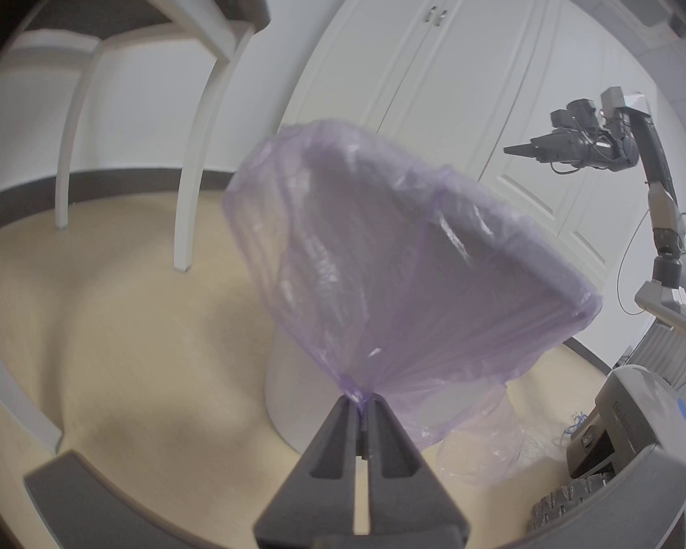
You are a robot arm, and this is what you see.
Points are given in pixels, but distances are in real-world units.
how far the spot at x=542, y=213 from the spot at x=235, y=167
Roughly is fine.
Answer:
It comes to 52 inches.
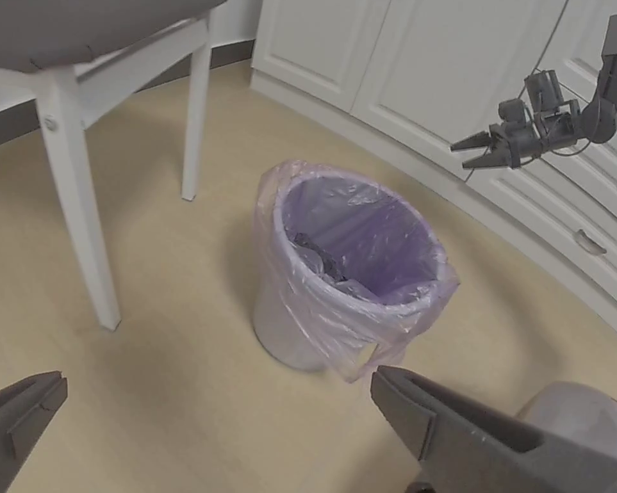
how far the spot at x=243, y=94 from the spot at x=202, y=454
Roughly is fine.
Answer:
It comes to 42 inches.
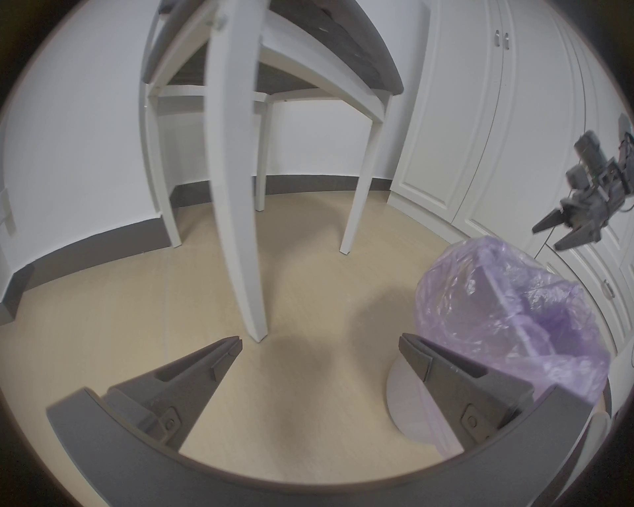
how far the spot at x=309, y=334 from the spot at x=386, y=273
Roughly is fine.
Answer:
It comes to 11 inches.
